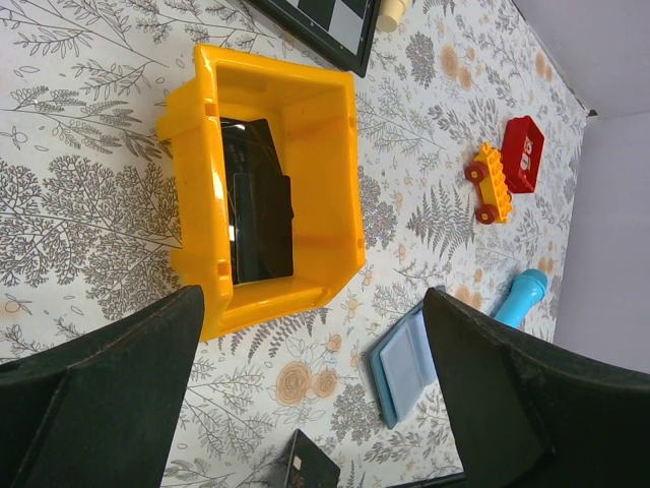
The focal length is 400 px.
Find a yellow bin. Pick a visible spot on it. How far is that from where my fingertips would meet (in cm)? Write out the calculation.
Where the fingertips would meet: pixel (312, 296), depth ≈ 14.9 cm
Yellow bin: pixel (306, 102), depth ≈ 30.9 cm
Forward = object depth - fingertip depth = 30.9 - 14.9 = 16.0 cm
Right of the fingertips ≈ -0.7 cm
Down from the fingertips ≈ -13.1 cm
Total distance = √(forward² + right² + down²) = √(16.0² + (-0.7)² + (-13.1)²) = 20.7 cm
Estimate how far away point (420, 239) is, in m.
0.48
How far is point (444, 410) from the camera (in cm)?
53.4
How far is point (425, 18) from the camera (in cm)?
46.4
